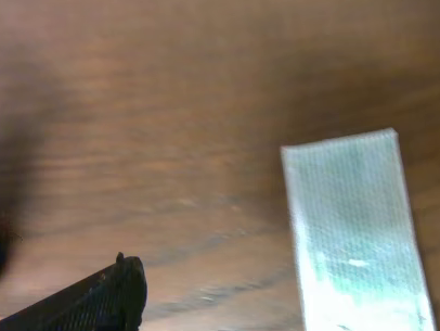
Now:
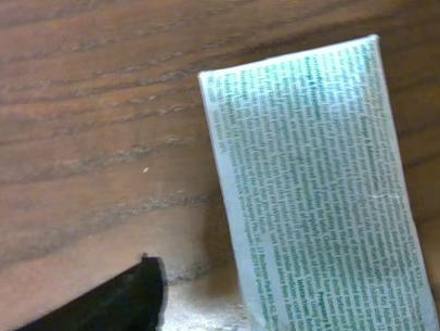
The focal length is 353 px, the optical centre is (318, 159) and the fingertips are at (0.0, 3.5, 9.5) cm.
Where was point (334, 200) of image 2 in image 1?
[364, 232]
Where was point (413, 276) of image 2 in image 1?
[415, 283]
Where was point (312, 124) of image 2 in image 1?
[350, 184]
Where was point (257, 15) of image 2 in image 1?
[314, 109]
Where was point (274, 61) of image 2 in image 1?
[329, 142]
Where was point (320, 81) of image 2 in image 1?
[356, 156]
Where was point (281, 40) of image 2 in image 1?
[331, 126]
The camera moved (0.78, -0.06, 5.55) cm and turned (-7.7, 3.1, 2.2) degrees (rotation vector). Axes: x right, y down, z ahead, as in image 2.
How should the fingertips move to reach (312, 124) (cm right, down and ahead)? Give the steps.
In image 1: (350, 184)
Lens distortion: small
Corrected for the turn = (350, 184) rotated by (7.7, -3.1, -2.2) degrees = (331, 136)
Disparity in x = 331 − 312 = 19 px
Pixels from centre = 331 − 318 = 13 px
Depth = (focal length × move right − pixels from centre × move ahead) ÷ disparity = (353 × 0.78 − 13 × 5.55) ÷ 19 = (275.34 − 72.15) ÷ 19 = 203.19 ÷ 19 = 10.7 cm
Right of the camera = (x − centre x) × depth ÷ focal length = (312 − 318) × 10.7 ÷ 353 = -0.2 cm
Down from the camera = (y − centre y) × depth ÷ focal length = (124 − 159) × 10.7 ÷ 353 = -1.1 cm
From the fingertips = (right, down, depth) − fingertips = (-0.2, -1.1, 10.7) − (0.0, 3.5, 9.5) = (-0.2, -4.6, 1.2) cm
Between the fingers? no
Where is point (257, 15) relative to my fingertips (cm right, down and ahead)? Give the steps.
In image 1: (314, 109)
Lens distortion: small
Corrected for the turn = (314, 109) rotated by (7.7, -3.1, -2.2) degrees = (292, 60)
Disparity in y = 60 − 15 = 45 px
Pixels from centre = 60 − 159 = -99 px
Depth = (focal length × move down − pixels from centre × move ahead) ÷ disparity = (353 × (-0.06) − (-99) × 5.55) ÷ 45 = (-21.18 − (-549.45)) ÷ 45 = 528.27 ÷ 45 = 11.7 cm
Right of the camera = (x − centre x) × depth ÷ focal length = (257 − 318) × 11.7 ÷ 353 = -2.0 cm
Down from the camera = (y − centre y) × depth ÷ focal length = (15 − 159) × 11.7 ÷ 353 = -4.8 cm
From the fingertips = (right, down, depth) − fingertips = (-2.0, -4.8, 11.7) − (0.0, 3.5, 9.5) = (-2.0, -8.3, 2.2) cm
Between the fingers? no
